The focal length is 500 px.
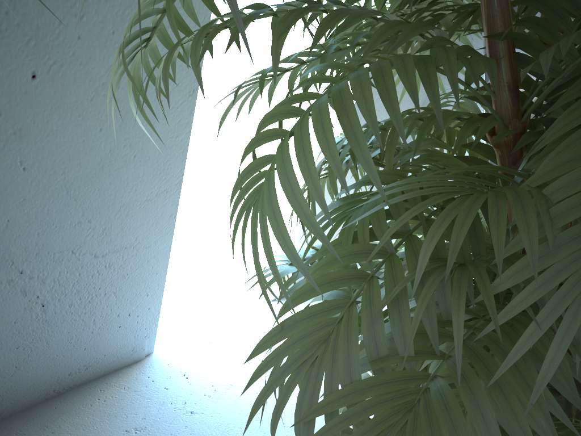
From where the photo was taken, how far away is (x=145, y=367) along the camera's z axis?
87.9 inches

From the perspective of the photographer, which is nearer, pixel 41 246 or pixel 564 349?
pixel 564 349

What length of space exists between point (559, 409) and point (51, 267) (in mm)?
1456

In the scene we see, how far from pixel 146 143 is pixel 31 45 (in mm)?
416

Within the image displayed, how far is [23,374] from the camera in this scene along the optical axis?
1.85 m

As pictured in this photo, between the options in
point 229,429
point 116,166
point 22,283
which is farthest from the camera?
point 229,429

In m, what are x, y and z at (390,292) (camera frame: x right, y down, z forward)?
(0.07, 0.06, 0.38)

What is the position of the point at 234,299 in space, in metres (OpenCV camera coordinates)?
(-0.31, 0.44, 2.75)

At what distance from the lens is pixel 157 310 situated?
6.81ft

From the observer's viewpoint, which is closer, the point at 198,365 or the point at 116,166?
the point at 116,166

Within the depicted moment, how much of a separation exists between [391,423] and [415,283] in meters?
0.09

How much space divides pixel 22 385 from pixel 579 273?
2.07 meters

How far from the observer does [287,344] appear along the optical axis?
39cm

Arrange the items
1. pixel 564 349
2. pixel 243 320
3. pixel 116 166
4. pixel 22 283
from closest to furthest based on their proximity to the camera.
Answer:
pixel 564 349
pixel 116 166
pixel 22 283
pixel 243 320

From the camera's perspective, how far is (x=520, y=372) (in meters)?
0.34

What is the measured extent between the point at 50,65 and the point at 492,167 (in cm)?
97

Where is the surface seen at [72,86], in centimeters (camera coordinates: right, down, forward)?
(-49, -30, 113)

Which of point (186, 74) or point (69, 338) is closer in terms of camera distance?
point (186, 74)

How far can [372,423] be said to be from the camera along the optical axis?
0.32 meters

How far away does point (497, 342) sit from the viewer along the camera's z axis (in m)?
0.37

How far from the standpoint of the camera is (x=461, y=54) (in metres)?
0.42

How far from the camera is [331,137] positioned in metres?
0.35

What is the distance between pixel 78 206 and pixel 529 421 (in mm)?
1283
